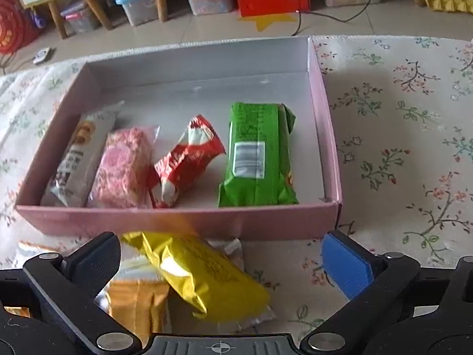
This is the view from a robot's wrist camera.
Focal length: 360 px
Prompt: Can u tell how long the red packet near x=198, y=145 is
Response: Best guess, 7.2 centimeters.

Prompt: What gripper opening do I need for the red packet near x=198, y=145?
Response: 2.9 centimeters

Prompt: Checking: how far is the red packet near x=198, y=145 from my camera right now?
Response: That's 27.4 centimeters.

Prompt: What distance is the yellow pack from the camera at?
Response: Roughly 17.5 centimeters from the viewpoint.

